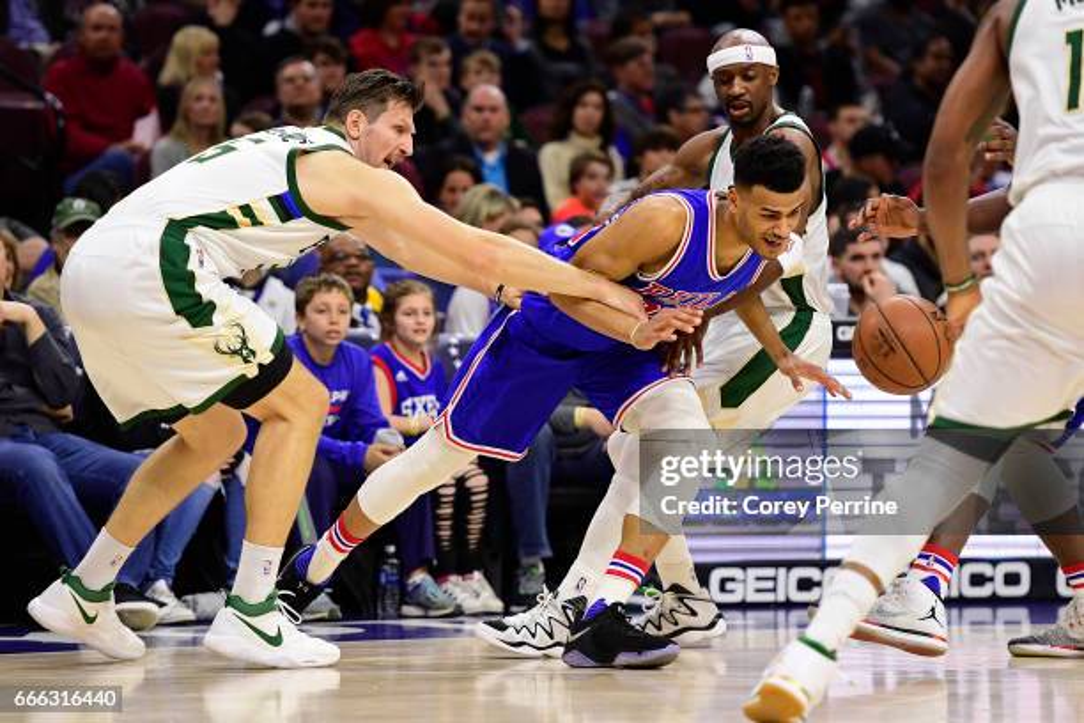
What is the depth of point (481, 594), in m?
15.77
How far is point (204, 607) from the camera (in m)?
14.99
